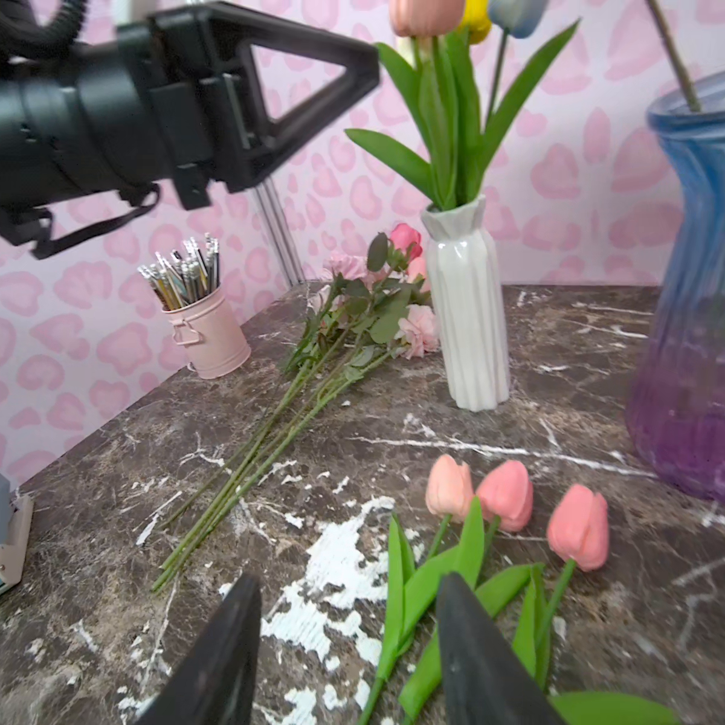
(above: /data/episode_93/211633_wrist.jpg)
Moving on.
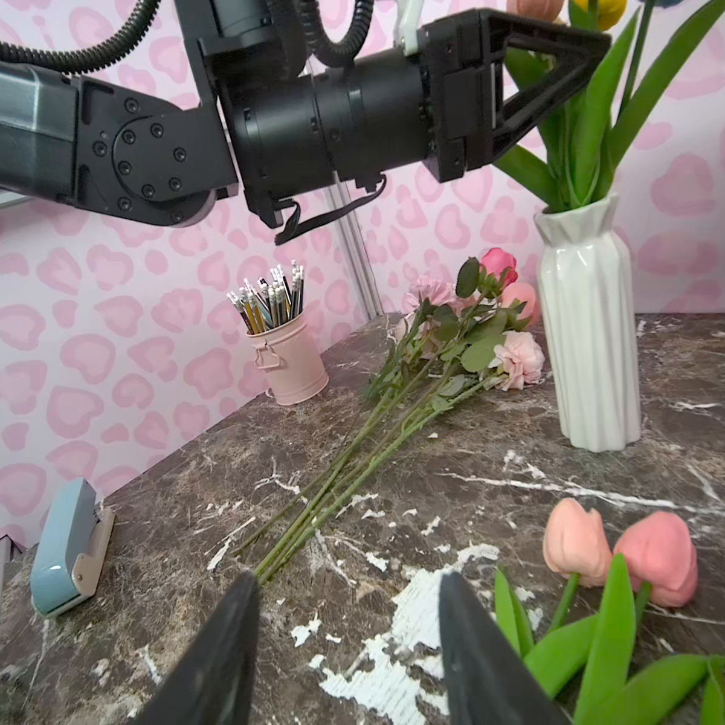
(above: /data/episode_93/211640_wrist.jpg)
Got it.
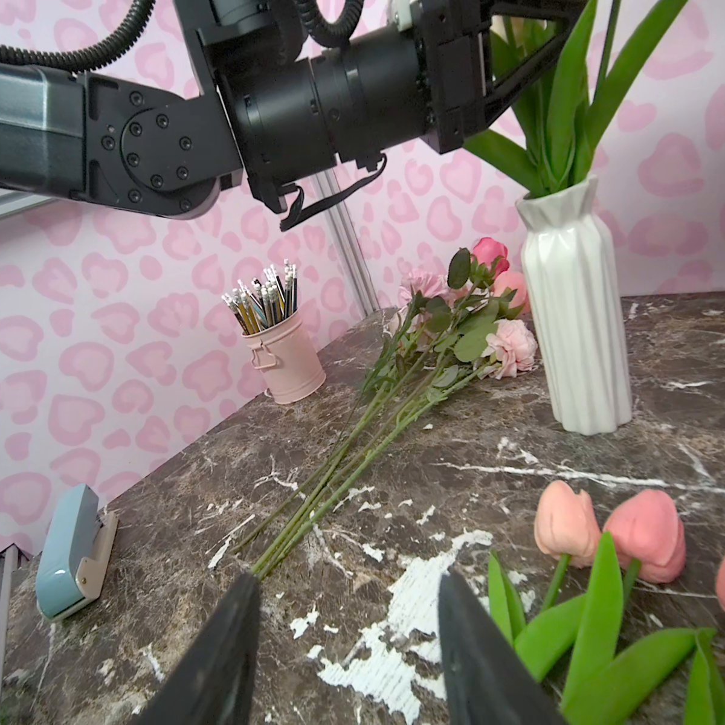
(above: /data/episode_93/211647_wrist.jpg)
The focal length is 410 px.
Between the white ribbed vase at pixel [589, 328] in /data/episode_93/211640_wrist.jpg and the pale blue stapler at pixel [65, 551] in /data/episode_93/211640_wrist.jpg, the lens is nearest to the white ribbed vase.
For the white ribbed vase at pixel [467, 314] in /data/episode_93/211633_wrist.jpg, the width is 5.7 cm.
